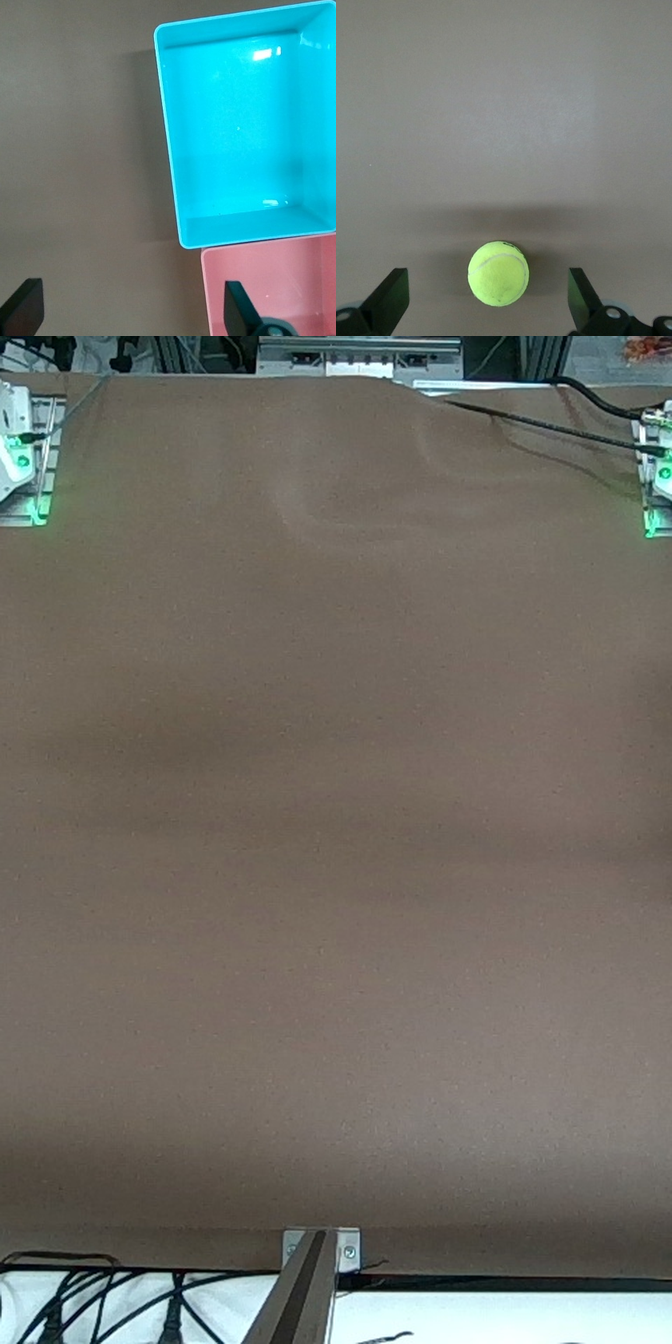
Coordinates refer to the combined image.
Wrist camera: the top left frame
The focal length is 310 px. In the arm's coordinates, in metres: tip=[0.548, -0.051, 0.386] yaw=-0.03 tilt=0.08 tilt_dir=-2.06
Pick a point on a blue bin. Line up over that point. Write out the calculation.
Blue bin: pixel (250, 122)
Spot straight below the gripper: (156, 167)
Error right in the picture: about 0.163 m
Error up in the picture: about 0.078 m
Picture right, in the arm's axes = (cos(yaw), sin(yaw)) = (cos(-0.03), sin(-0.03)) = (1.000, -0.030)
Picture up, in the arm's axes = (-sin(yaw), cos(yaw)) = (0.030, 1.000)
Move = error right * picture right + error up * picture up = 0.163 * (1.000, -0.030) + 0.078 * (0.030, 1.000) = (0.165, 0.073) m
Target = tip + move = (0.548, -0.051) + (0.165, 0.073) = (0.713, 0.022) m
Length of the move = sqrt(0.165^2 + 0.073^2) = 0.180 m
Lined up before the move (within 0.02 m)? 0.180 >= 0.02, so no
